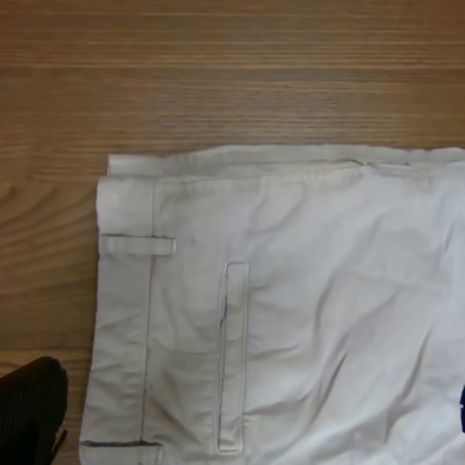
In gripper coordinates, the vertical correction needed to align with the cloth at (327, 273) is 10.7 centimetres down.
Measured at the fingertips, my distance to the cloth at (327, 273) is 25.1 centimetres.
